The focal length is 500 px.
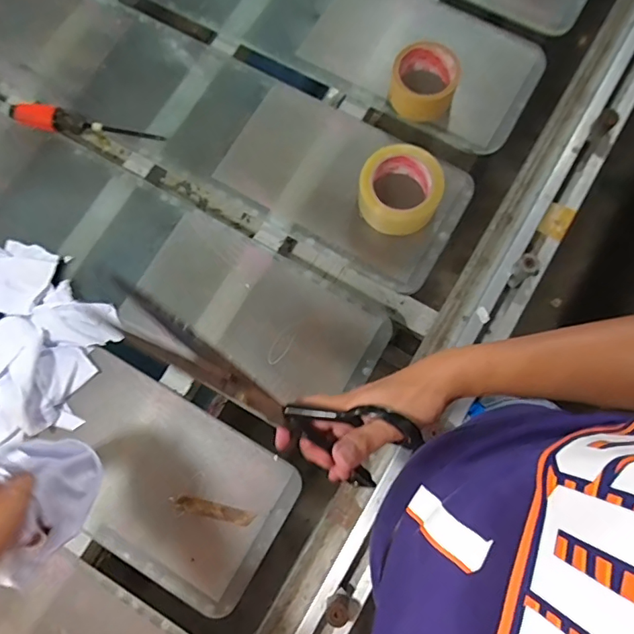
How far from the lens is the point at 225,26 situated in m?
0.731

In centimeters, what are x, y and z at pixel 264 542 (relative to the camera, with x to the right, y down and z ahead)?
(-6.5, 27.6, 60.9)

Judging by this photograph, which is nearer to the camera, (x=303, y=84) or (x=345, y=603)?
(x=345, y=603)

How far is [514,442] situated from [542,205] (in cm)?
36.8

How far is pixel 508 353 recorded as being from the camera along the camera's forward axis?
395 mm

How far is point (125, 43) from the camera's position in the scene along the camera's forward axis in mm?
729

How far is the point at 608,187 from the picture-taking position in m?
1.379

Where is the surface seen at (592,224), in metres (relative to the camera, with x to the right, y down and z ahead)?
(0.802, -0.269, 1.448)

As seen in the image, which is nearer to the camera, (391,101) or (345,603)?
(345,603)

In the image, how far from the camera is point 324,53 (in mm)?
714

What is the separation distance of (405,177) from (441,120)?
0.108m

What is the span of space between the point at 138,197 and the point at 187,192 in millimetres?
73

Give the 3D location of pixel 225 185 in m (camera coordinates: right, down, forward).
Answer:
(-0.127, -0.182, 0.691)

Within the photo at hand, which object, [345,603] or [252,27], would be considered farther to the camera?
[252,27]

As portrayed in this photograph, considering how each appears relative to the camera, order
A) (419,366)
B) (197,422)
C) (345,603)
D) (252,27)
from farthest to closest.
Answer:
(252,27) → (197,422) → (345,603) → (419,366)

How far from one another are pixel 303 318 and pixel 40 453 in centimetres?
33.1

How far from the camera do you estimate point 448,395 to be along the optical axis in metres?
0.384

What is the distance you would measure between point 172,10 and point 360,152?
1.189ft

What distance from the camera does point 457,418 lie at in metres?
0.591

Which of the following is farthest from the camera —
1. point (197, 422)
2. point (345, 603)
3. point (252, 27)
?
point (252, 27)

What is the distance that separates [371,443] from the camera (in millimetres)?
354

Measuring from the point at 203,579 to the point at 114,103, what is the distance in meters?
0.648

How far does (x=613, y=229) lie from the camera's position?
4.747ft
